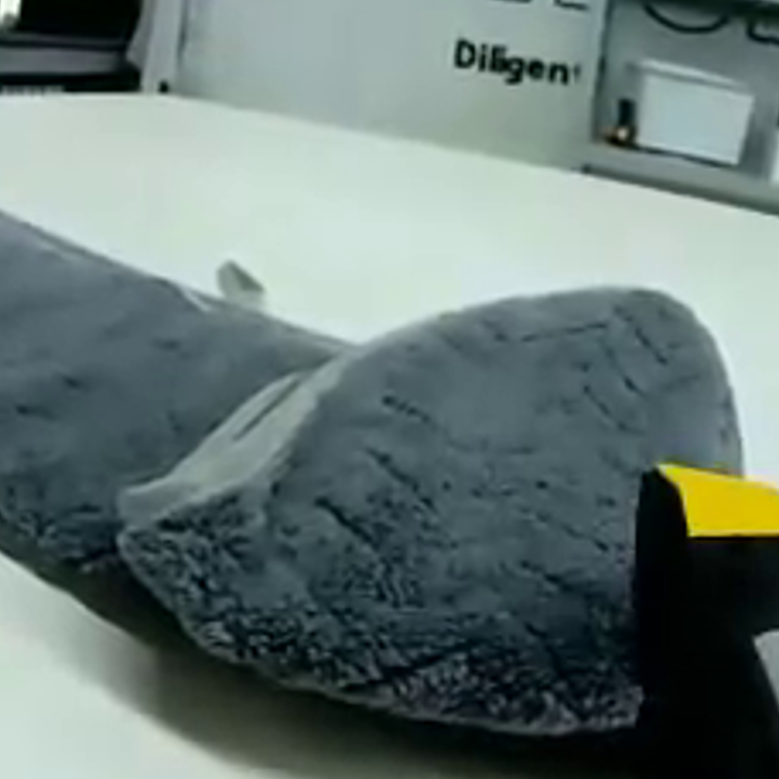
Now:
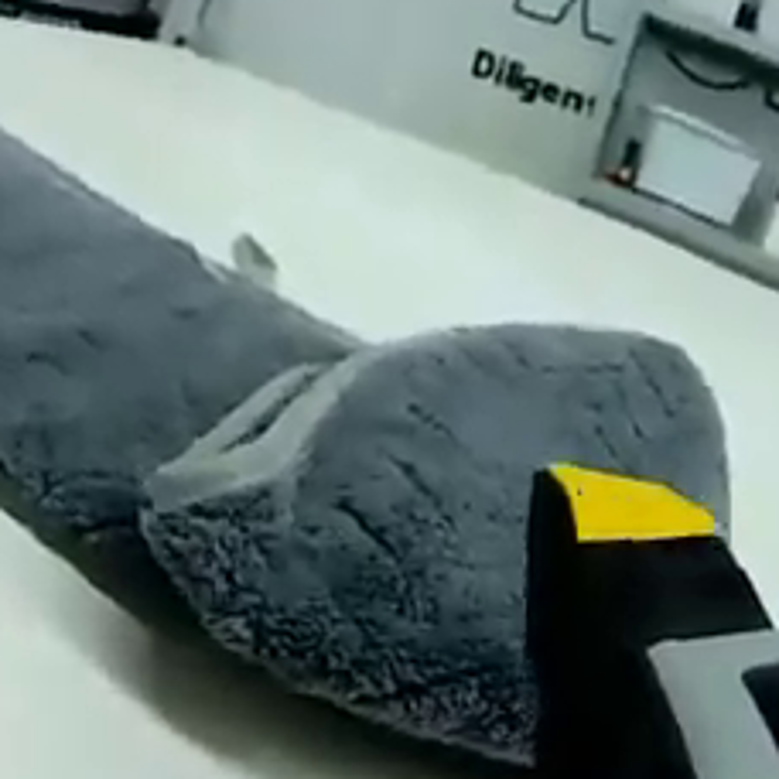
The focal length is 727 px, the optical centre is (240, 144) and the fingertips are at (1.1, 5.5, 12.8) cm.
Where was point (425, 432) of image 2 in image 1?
[400, 420]
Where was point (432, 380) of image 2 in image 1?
[406, 369]
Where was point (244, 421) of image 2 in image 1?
[225, 437]
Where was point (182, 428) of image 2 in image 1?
[168, 453]
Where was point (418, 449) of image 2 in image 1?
[394, 437]
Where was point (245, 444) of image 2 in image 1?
[217, 456]
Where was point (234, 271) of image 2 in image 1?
[220, 299]
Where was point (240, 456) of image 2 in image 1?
[210, 467]
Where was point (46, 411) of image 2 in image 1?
[34, 456]
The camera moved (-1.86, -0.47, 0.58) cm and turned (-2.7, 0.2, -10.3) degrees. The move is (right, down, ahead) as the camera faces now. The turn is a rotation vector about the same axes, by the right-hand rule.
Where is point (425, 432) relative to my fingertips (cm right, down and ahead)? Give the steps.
In image 1: (400, 420)
Lens distortion: too large to triangulate
Depth by eye ≈ 16.4 cm
Right of the camera ≈ 4.5 cm
Down from the camera ≈ 7.1 cm
Offset = (right, down, depth) − fingertips = (4.5, 7.1, 16.4) − (1.1, 5.5, 12.8) = (3.4, 1.6, 3.6) cm
Would the fingertips close on that exact spot? no
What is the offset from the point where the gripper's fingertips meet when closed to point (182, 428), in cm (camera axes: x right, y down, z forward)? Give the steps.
In image 1: (168, 453)
Lens distortion: too large to triangulate
Depth by eye ≈ 18.3 cm
Right of the camera ≈ -1.5 cm
Down from the camera ≈ 7.6 cm
Offset = (right, down, depth) − fingertips = (-1.5, 7.6, 18.3) − (1.1, 5.5, 12.8) = (-2.6, 2.1, 5.5) cm
Would the fingertips close on that exact spot? no
